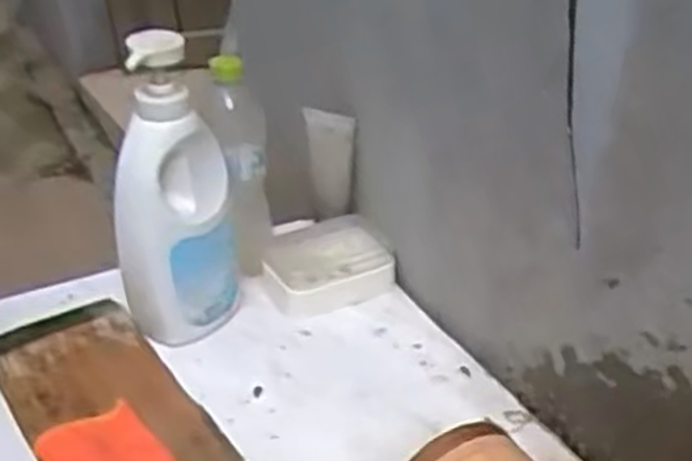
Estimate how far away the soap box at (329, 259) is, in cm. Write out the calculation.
Edge pixels: (263, 285), (390, 246)
Real size ≈ 13.7 cm
Apparent size = √((390 - 263)² + (285 - 246)²) = 133 px
Focal length ≈ 930 px
Distance from the camera = focal length · real size / apparent size = 930 · 13.7 / 133 = 95.8 cm
